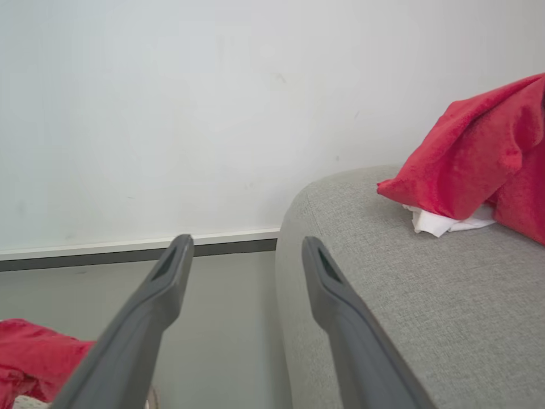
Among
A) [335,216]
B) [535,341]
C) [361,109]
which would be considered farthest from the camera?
[361,109]

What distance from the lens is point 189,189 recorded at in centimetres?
64.4

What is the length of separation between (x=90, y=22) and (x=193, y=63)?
18.2 centimetres

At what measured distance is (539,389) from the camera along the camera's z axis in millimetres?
143

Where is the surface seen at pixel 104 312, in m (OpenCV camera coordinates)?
(-0.394, 0.253, 0.595)

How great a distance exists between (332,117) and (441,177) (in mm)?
385

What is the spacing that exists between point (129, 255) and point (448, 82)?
33.43 inches

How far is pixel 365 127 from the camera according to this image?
616mm

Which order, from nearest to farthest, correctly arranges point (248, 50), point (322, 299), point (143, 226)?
point (322, 299)
point (248, 50)
point (143, 226)

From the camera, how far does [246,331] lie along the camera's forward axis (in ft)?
1.830

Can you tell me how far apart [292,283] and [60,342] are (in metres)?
0.257

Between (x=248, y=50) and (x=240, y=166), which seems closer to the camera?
(x=248, y=50)

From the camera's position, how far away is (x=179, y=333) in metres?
0.551

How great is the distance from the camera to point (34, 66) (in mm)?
478

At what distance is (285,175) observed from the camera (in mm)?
653

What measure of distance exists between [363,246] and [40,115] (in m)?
0.645

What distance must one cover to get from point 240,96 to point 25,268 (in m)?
0.763

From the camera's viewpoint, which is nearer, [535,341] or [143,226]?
[535,341]

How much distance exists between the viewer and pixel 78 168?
0.584m

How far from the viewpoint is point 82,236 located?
2.216 ft

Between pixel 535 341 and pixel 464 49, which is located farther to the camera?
pixel 464 49

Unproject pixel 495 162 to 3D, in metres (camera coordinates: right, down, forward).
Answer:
(0.159, -0.030, 0.207)

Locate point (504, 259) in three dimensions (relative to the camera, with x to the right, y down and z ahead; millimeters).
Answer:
(178, 42, 217)
